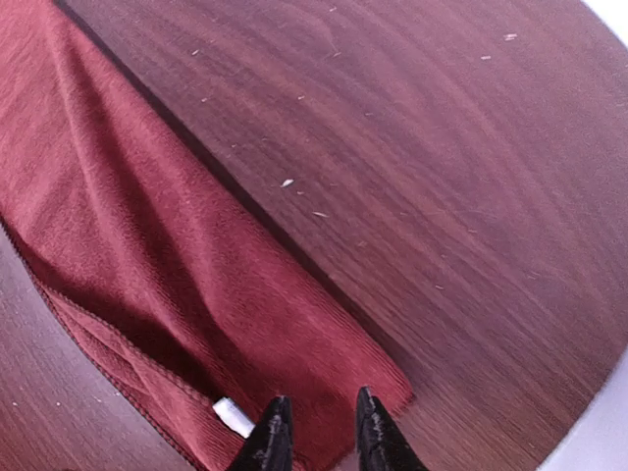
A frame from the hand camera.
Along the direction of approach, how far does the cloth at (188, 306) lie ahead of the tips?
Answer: 6.9 centimeters.
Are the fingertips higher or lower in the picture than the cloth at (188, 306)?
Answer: Lower.
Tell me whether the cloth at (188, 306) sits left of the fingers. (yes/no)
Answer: Yes.
